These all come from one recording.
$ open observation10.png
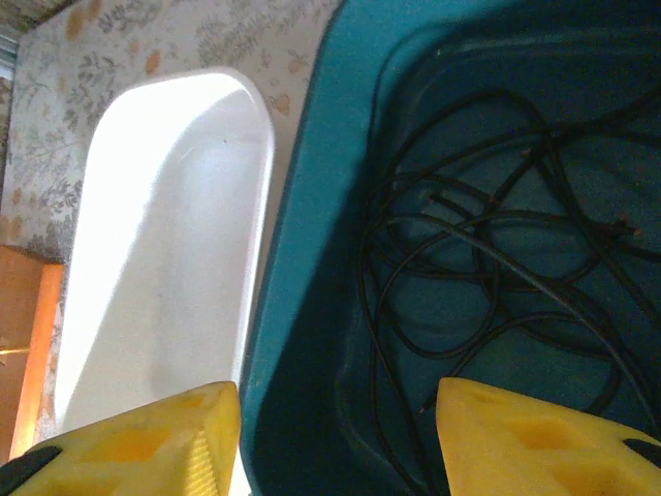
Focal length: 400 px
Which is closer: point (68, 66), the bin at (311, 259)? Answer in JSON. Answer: {"result": "bin at (311, 259)"}
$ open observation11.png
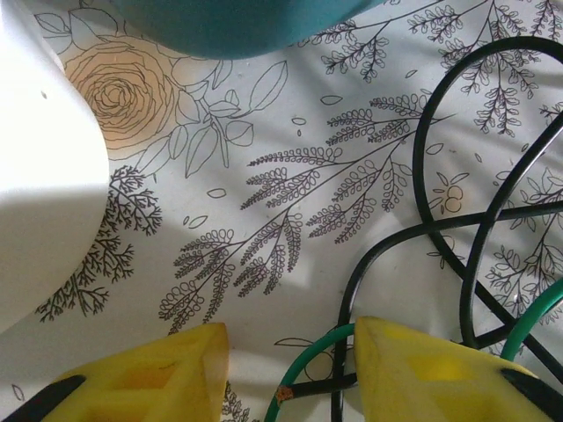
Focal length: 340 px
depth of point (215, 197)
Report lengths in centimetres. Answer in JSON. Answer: {"result_cm": 10.3}
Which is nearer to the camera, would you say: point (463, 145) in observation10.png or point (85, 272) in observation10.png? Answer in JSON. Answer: {"result": "point (463, 145) in observation10.png"}
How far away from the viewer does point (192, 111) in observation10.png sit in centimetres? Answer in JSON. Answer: {"result_cm": 25.4}
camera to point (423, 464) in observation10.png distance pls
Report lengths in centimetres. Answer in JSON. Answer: {"result_cm": 19.1}
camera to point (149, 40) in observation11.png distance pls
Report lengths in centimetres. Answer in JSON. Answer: {"result_cm": 11.3}
